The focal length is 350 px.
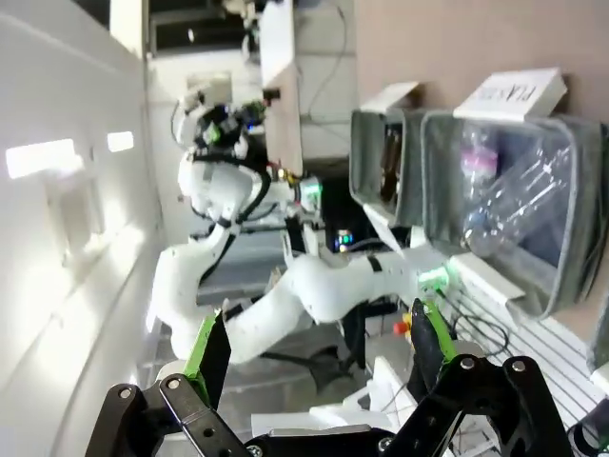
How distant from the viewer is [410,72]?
599 millimetres

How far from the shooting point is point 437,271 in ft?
2.399

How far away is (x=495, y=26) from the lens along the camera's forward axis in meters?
0.351

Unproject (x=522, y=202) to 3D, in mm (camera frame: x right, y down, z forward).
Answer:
(289, -47, 382)

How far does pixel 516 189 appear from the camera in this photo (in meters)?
0.387

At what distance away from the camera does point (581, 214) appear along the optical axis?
23.2 cm

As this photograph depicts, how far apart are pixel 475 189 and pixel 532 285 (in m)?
0.173

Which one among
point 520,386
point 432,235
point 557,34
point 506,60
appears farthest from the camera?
point 432,235

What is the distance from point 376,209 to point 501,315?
1.044ft

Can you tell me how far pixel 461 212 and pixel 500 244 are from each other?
0.085 meters

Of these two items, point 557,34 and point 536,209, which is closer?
point 557,34

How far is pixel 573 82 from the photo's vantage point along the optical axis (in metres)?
0.259

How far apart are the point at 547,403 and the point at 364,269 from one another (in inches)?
26.67

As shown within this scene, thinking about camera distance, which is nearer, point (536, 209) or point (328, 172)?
point (536, 209)

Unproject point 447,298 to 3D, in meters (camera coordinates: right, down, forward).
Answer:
(0.340, 0.136, 0.735)

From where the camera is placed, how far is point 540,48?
0.289 meters

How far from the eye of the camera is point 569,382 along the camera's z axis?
1.293 feet

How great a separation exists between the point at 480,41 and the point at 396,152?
27.1 centimetres

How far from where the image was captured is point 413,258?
2.467 ft

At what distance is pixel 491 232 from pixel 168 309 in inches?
23.79

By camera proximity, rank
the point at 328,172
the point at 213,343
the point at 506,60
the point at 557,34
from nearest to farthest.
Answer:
the point at 213,343 < the point at 557,34 < the point at 506,60 < the point at 328,172

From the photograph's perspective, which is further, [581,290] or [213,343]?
[581,290]

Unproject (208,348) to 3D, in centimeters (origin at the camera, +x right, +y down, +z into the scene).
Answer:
(-3.5, 4.3, 12.8)
